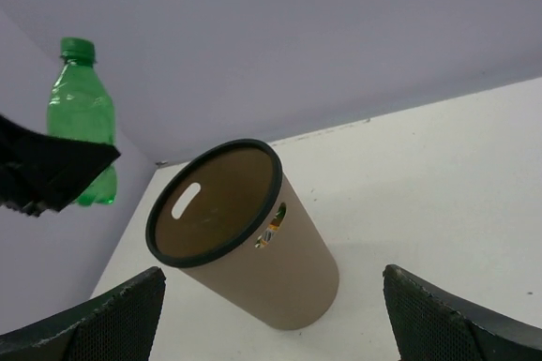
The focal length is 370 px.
Is the green bottle at (x=81, y=108) neither left of the centre nor in the exact middle of the photo? no
Which sideways error, left or right from the camera's view, does the gripper have when the green bottle at (x=81, y=108) is the reference? right
Sorting the green cap at (x=75, y=48) and the green bottle at (x=81, y=108) by pixel row counted from the top, largest first, which ends up first in the list: the green cap at (x=75, y=48) or the green bottle at (x=81, y=108)? the green bottle
